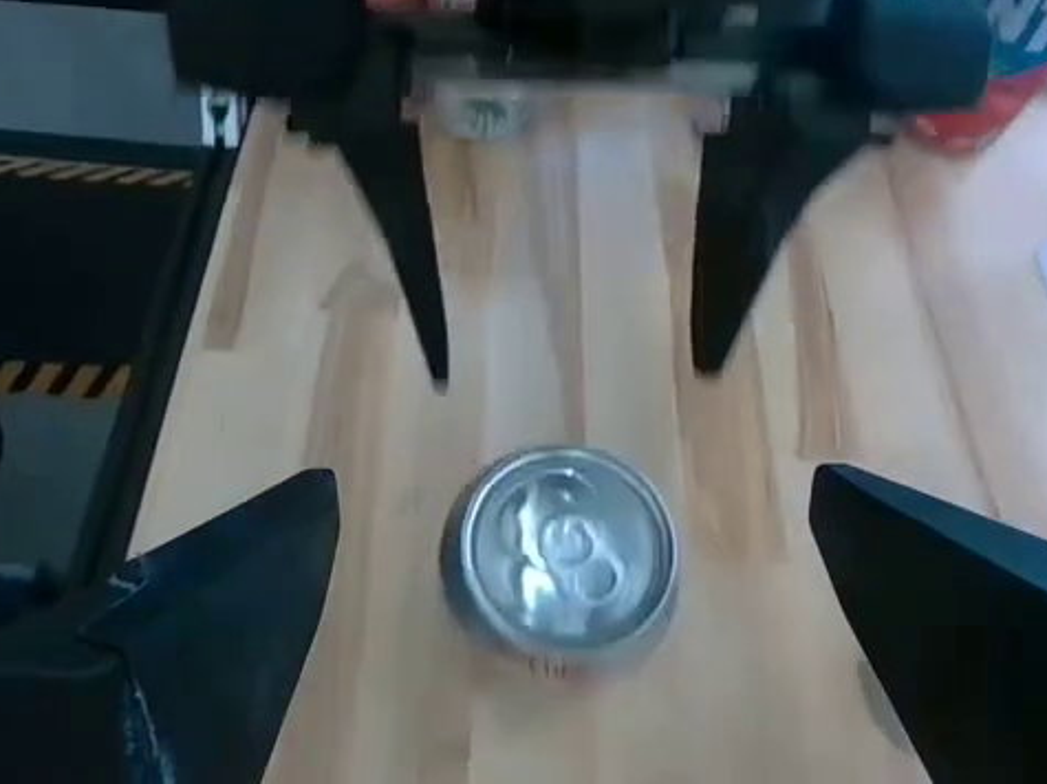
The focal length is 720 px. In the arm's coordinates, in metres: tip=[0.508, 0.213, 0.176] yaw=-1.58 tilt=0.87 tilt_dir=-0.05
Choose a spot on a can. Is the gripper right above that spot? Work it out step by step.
Can: pixel (1045, 23)
Going straight down, the gripper lands at: (528, 674)
Error right in the picture ≈ 0.255 m
Error up in the picture ≈ 0.294 m
Picture right, in the arm's axes = (cos(yaw), sin(yaw)) = (cos(-1.58), sin(-1.58)) = (-0.009, -1.000)
Picture up, in the arm's axes = (-sin(yaw), cos(yaw)) = (1.000, -0.009)
Move = error right × picture right + error up × picture up = 0.255 × (-0.009, -1.000) + 0.294 × (1.000, -0.009) = (0.292, -0.258) m
Goal = tip + move = (0.508, 0.213) + (0.292, -0.258) = (0.800, -0.045) m
Length of the move = √(0.292² + (-0.258)²) = 0.390 m
Lined up (within 0.02 m)? 0.390 ≥ 0.02, so no
